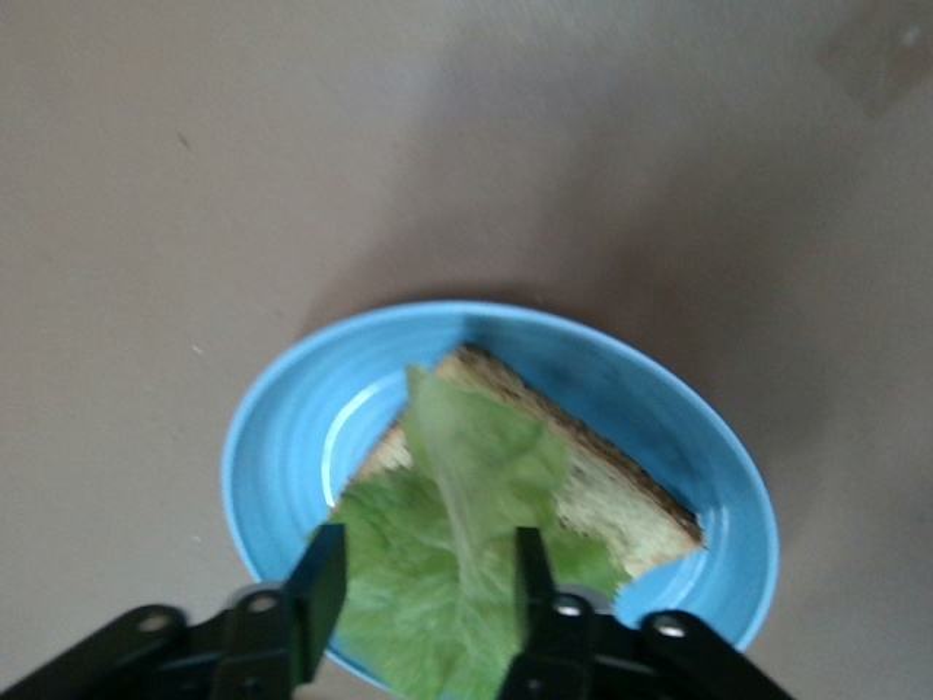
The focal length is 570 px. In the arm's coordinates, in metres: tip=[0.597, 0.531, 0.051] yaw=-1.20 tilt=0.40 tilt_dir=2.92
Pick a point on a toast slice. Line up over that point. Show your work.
Toast slice: at (613, 496)
Where the gripper would land: (448, 515)
Error right in the image ≈ 0.052 m
Error up in the image ≈ -0.004 m
Image right, in the arm's axes = (cos(yaw), sin(yaw)) = (cos(-1.20), sin(-1.20)) = (0.362, -0.932)
Image up, in the arm's axes = (-sin(yaw), cos(yaw)) = (0.932, 0.362)
Move = error right · image right + error up · image up = 0.052 · (0.362, -0.932) + (-0.004) · (0.932, 0.362) = (0.015, -0.050) m
New position = tip + move = (0.597, 0.531) + (0.015, -0.050) = (0.612, 0.481) m
Length of the move = √(0.015² + (-0.050)²) = 0.052 m
Lined up to begin with (within 0.02 m)? 0.052 ≥ 0.02, so no
